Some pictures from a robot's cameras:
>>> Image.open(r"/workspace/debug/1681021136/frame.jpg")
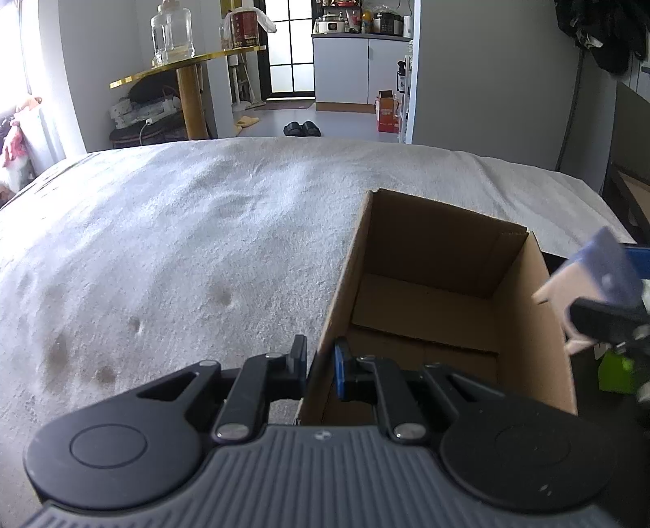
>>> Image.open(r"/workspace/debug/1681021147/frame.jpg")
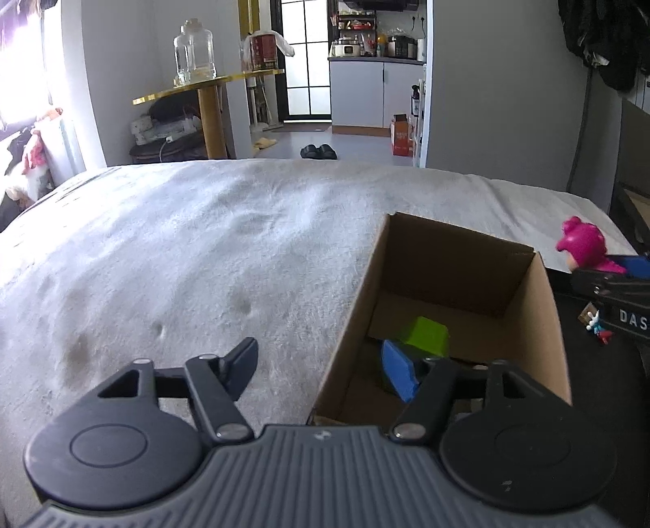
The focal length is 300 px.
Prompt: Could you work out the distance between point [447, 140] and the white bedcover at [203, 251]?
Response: 132.3 centimeters

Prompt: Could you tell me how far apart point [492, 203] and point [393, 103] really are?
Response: 208.7 centimeters

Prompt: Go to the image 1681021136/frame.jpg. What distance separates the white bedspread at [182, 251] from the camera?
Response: 33.0 centimeters

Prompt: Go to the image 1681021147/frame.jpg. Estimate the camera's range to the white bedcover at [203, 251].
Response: 38.1 centimeters

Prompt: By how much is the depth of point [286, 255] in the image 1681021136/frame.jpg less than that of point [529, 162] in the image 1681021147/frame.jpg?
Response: 86.3 centimeters

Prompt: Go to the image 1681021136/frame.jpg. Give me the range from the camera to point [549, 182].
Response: 46.3 centimeters

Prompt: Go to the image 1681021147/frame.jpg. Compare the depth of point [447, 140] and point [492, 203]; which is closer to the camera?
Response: Point [492, 203]

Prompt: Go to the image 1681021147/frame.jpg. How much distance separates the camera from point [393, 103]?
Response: 214.1 centimeters

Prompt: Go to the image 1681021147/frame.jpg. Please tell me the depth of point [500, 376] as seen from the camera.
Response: 7.7 centimeters

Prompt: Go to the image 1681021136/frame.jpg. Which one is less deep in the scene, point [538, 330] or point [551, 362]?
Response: Point [551, 362]

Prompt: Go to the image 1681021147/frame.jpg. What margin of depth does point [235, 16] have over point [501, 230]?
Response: 90.6 centimeters

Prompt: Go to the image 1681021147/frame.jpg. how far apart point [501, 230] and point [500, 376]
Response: 41.8 centimeters

